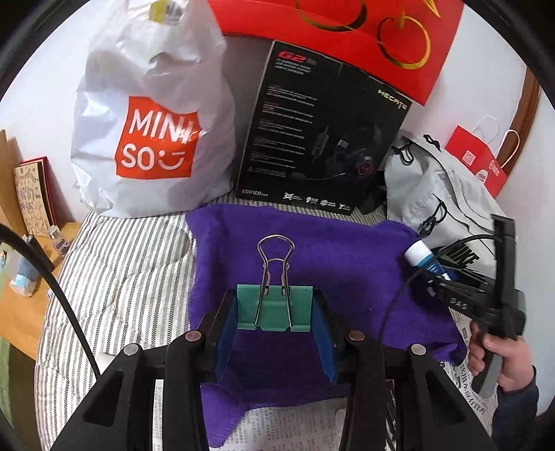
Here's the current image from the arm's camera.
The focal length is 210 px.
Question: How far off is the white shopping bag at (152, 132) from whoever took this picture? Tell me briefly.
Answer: The white shopping bag at (152, 132) sits about 15.4 centimeters away.

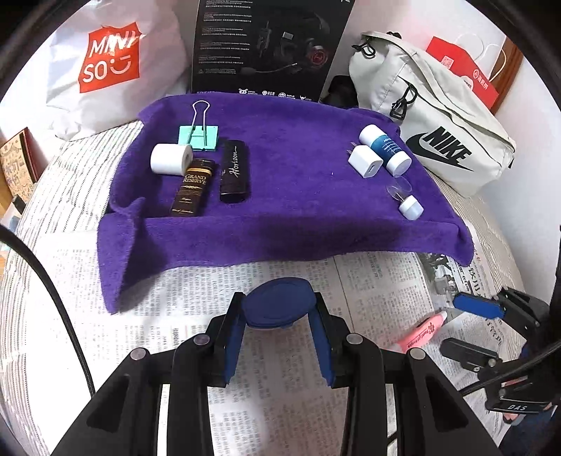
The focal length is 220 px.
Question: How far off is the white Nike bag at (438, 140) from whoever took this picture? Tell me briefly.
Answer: The white Nike bag at (438, 140) sits about 24.4 centimeters away.

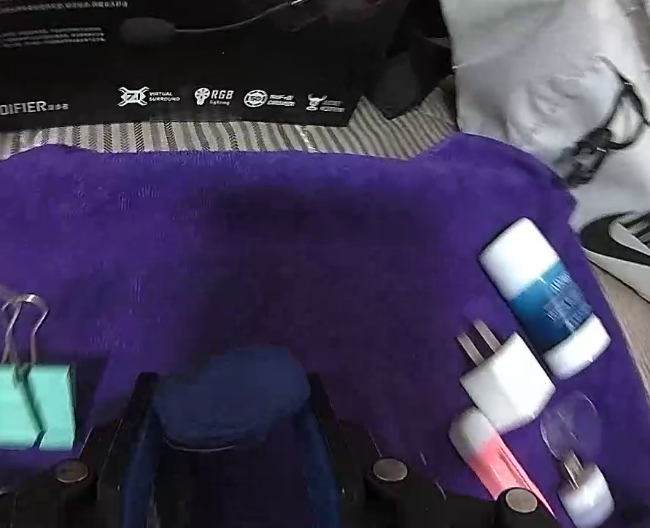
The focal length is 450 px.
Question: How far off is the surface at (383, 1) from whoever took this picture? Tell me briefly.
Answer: The surface at (383, 1) sits about 19.2 centimeters away.

